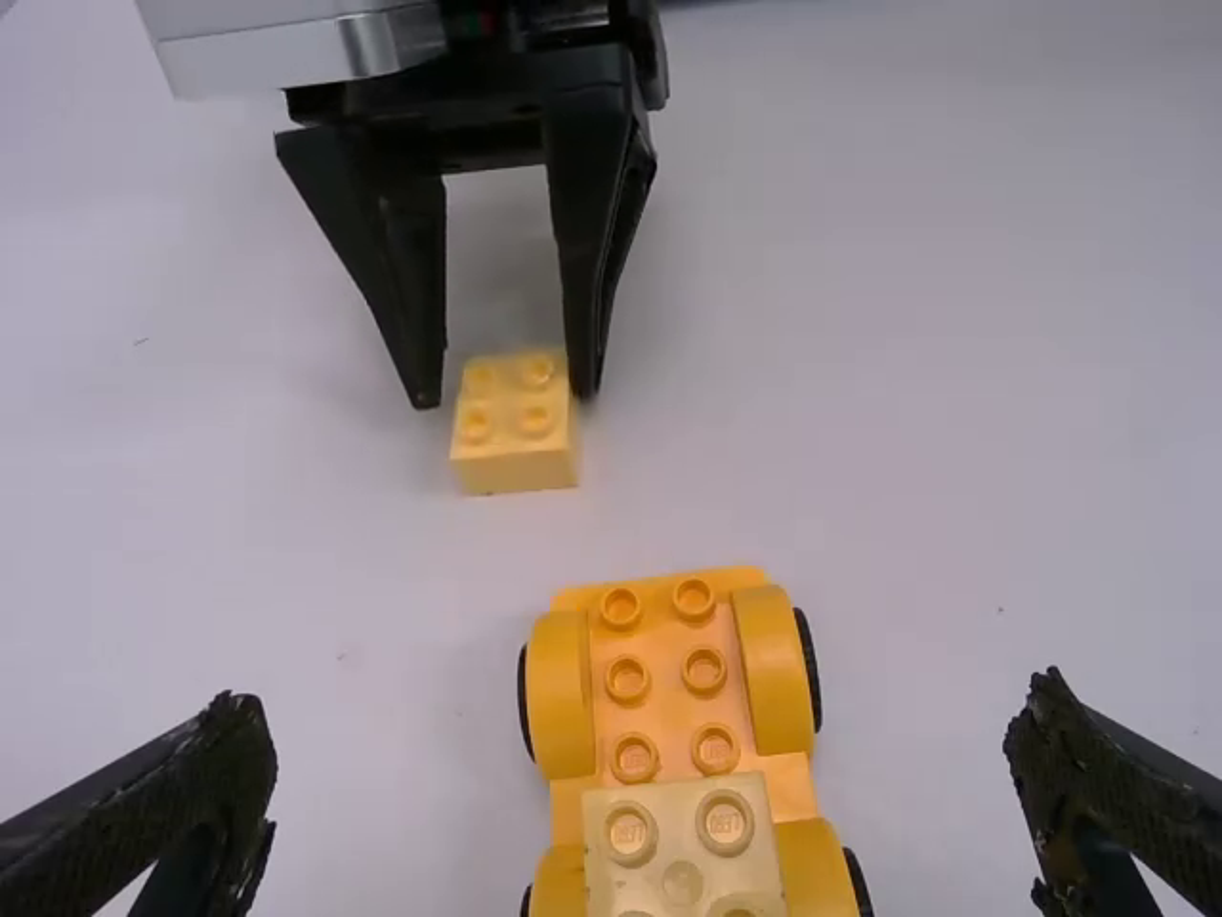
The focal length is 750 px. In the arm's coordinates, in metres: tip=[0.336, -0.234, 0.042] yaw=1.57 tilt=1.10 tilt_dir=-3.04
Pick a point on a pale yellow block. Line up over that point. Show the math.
Pale yellow block: pixel (682, 860)
Where the gripper would land: (675, 803)
Offset right in the picture: about 0.000 m
Offset up in the picture: about -0.008 m
Picture right, in the arm's axes = (cos(yaw), sin(yaw)) = (cos(1.57), sin(1.57)) = (0.001, 1.000)
Picture up, in the arm's axes = (-sin(yaw), cos(yaw)) = (-1.000, 0.001)
Move = offset right * picture right + offset up * picture up = 0.000 * (0.001, 1.000) + (-0.008) * (-1.000, 0.001) = (0.008, 0.000) m
New position = tip + move = (0.336, -0.234) + (0.008, 0.000) = (0.344, -0.234) m
Distance to move = sqrt(0.008^2 + 0.000^2) = 0.008 m
Lined up before moving (within 0.02 m)? 0.008 < 0.02, so yes
